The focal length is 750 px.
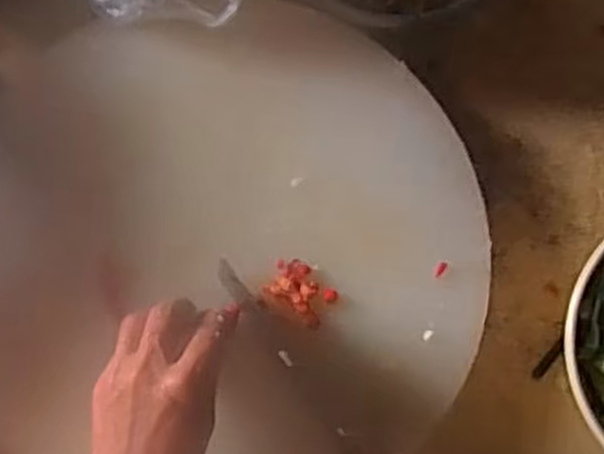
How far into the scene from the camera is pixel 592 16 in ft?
2.068

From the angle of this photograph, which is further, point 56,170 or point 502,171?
point 502,171

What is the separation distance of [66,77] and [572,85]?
38.1 cm

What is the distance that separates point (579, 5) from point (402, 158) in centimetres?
18.7

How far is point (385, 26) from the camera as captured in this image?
57.9 centimetres

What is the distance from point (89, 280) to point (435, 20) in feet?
1.046

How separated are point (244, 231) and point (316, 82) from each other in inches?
4.76

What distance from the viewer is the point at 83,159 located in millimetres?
546

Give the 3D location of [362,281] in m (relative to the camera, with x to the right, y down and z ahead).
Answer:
(0.040, 0.040, 0.549)

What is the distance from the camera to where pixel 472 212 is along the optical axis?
0.560 meters

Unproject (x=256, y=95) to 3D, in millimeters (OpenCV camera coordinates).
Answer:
(-36, -96, 569)

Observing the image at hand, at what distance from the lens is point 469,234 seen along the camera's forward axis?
1.824 ft

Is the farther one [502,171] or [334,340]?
[502,171]

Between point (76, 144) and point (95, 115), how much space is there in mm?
26

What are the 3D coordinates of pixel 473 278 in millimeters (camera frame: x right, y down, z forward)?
(115, 38, 553)

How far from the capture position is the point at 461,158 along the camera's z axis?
0.565 m

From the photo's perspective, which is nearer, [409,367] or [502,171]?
[409,367]

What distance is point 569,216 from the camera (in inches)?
23.96

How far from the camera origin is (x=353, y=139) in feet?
1.851

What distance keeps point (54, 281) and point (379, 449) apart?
26.5cm

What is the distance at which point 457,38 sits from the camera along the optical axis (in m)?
0.605
